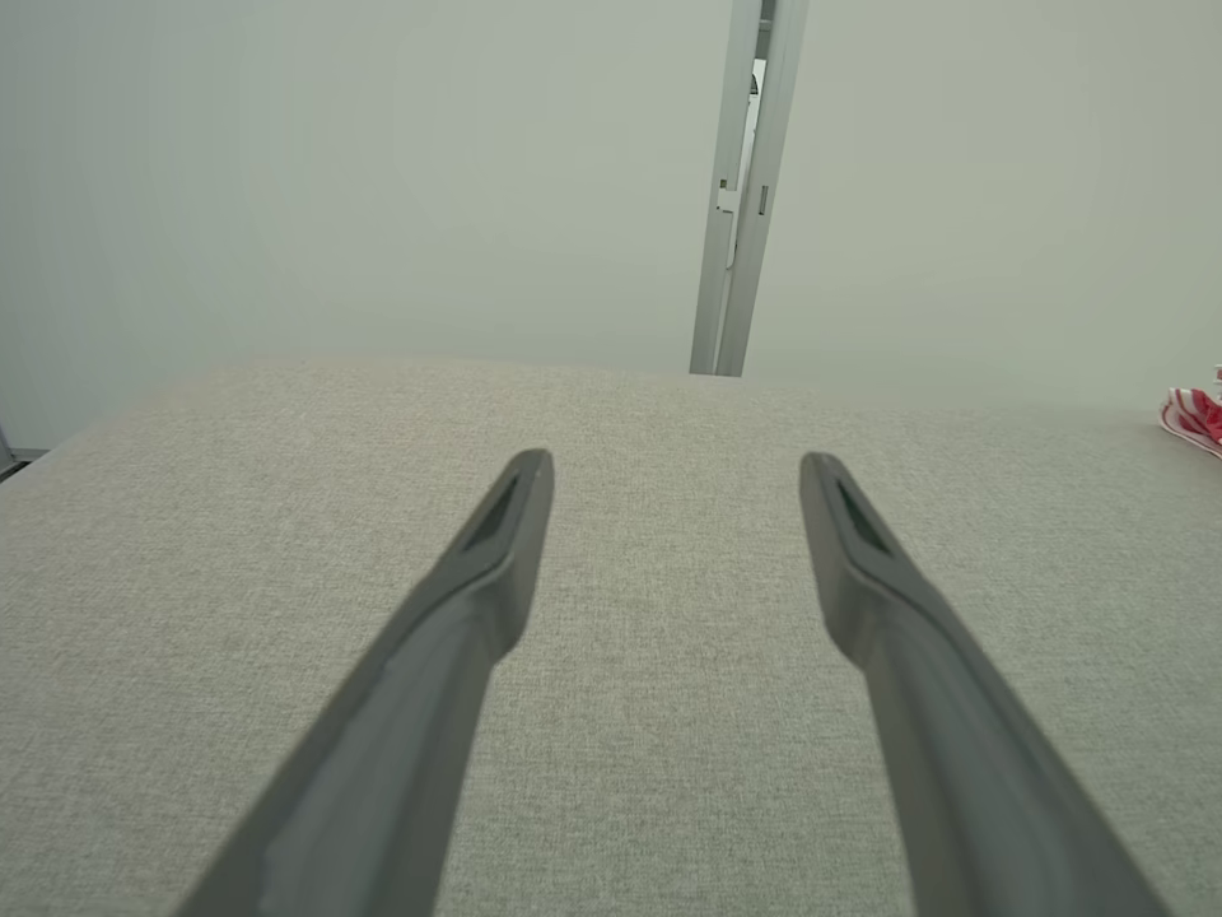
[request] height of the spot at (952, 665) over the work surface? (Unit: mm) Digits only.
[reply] 167
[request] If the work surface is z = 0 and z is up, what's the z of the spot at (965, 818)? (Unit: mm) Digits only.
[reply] 164
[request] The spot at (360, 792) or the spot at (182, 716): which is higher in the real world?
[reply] spot at (360, 792)
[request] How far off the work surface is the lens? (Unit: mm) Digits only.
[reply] 223
